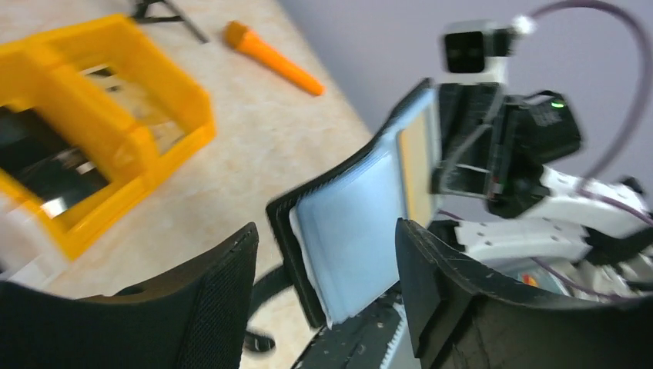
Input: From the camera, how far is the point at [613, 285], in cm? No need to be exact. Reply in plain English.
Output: From the lens, the point at [613, 285] is about 118 centimeters away.
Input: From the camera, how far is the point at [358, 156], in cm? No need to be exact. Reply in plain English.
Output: From the lens, the point at [358, 156] is about 17 centimeters away.
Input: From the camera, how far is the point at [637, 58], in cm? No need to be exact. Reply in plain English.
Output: From the lens, the point at [637, 58] is about 58 centimeters away.
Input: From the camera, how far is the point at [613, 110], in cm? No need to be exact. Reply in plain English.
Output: From the lens, the point at [613, 110] is about 63 centimeters away.
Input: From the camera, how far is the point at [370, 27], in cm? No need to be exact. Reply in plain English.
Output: From the lens, the point at [370, 27] is about 80 centimeters away.
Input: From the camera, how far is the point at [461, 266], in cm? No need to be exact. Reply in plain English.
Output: From the lens, the point at [461, 266] is about 10 centimeters away.
